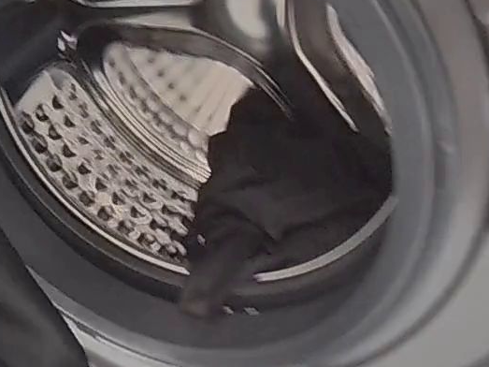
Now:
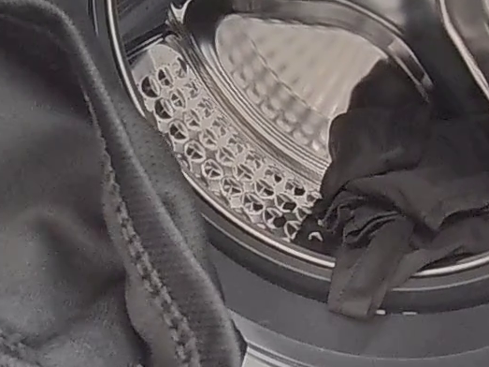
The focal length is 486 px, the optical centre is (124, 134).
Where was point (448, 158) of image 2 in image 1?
[295, 175]
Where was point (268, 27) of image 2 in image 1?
[150, 55]
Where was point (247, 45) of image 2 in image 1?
[134, 69]
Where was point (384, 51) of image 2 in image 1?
[250, 79]
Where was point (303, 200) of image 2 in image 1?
[184, 207]
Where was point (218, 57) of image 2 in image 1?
[109, 80]
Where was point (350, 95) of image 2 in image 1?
[229, 111]
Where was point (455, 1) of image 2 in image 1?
[308, 35]
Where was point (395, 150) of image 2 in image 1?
[249, 169]
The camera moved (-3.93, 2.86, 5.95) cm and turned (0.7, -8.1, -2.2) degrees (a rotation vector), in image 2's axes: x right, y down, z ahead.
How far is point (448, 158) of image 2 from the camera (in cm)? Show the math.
Same point in image 1: (295, 175)
Lens distortion: too large to triangulate
Depth by eye ~ 32.2 cm
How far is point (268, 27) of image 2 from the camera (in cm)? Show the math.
Same point in image 1: (150, 55)
Lens distortion: too large to triangulate
Depth by eye ~ 50.0 cm
